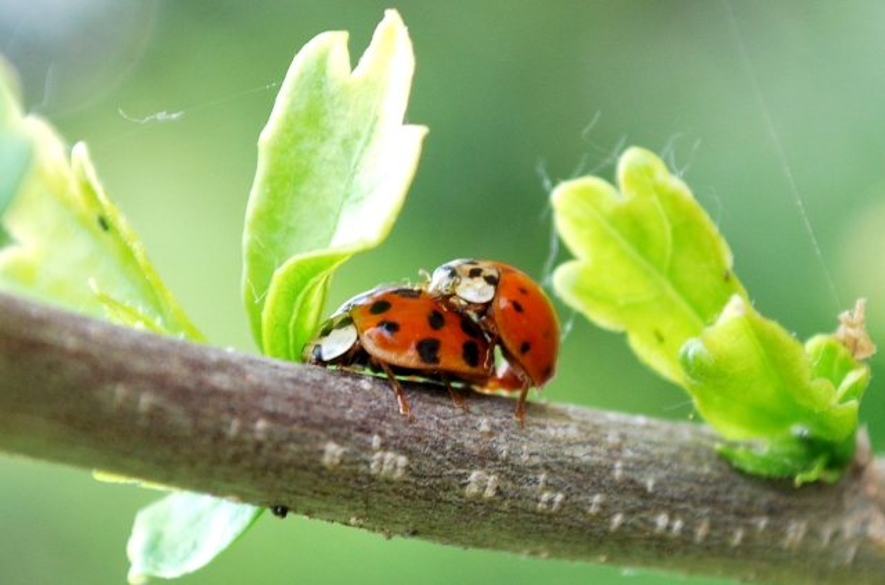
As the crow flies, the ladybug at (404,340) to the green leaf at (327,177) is 0.8 cm.
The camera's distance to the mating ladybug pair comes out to 5.2 cm.
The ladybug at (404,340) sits 5.1 cm from the camera.
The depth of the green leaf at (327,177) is 4.7 cm.
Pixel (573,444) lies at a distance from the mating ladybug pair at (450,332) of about 0.7 cm.
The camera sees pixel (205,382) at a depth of 4.2 cm.
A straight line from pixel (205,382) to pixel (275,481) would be 0.4 cm long.
